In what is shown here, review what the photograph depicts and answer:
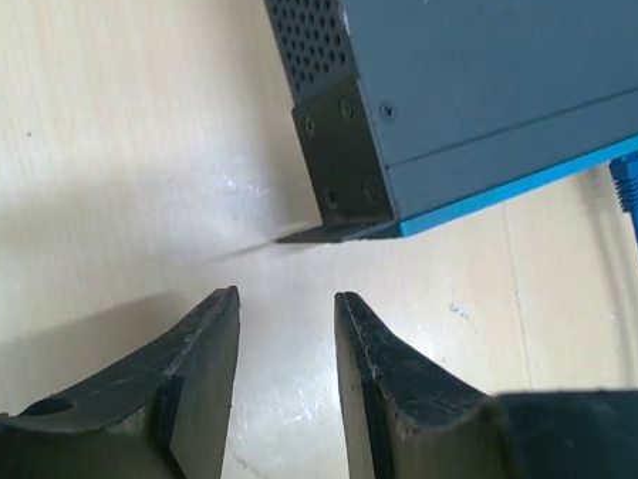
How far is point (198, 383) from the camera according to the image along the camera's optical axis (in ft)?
0.348

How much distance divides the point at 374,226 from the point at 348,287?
1.87 inches

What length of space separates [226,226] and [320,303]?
41 millimetres

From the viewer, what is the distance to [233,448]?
6.75 inches

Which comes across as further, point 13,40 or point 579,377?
point 579,377

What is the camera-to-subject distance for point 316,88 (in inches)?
6.44

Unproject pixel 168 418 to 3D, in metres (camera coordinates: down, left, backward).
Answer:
(0.028, 0.023, -0.085)

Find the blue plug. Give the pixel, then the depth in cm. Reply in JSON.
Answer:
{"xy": [628, 182], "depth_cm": 22.6}

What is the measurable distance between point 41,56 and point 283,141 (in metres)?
0.074

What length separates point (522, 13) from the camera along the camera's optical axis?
0.170m

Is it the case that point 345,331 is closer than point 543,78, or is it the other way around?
point 345,331

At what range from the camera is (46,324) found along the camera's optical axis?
0.489 ft

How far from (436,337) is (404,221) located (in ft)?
0.242

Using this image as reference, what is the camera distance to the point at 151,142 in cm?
16.2

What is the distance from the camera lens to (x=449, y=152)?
15.5 centimetres

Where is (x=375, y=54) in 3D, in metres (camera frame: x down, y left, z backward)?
(-0.048, -0.015, -0.145)

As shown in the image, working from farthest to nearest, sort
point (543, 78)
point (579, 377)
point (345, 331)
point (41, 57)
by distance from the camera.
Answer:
point (579, 377), point (543, 78), point (41, 57), point (345, 331)

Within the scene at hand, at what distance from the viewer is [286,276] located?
180 mm
